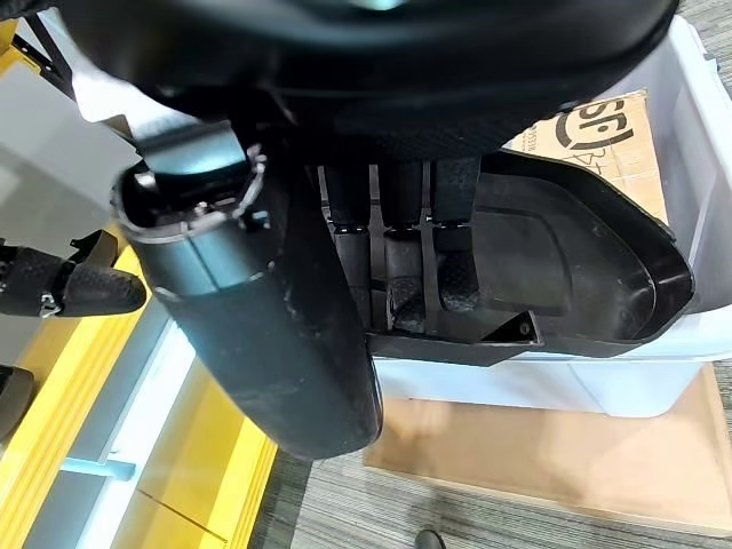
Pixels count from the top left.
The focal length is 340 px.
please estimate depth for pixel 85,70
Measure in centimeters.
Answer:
The depth is 4.9 centimeters.
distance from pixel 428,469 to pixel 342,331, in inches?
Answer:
I'd say 24.3 inches.
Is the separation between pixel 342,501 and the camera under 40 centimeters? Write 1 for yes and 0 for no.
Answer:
0
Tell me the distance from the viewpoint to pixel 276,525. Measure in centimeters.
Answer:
I'd say 85.8 centimeters.
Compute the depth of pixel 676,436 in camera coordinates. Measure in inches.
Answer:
Approximately 17.4 inches.
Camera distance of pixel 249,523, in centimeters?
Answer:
I'd say 70.9 centimeters.
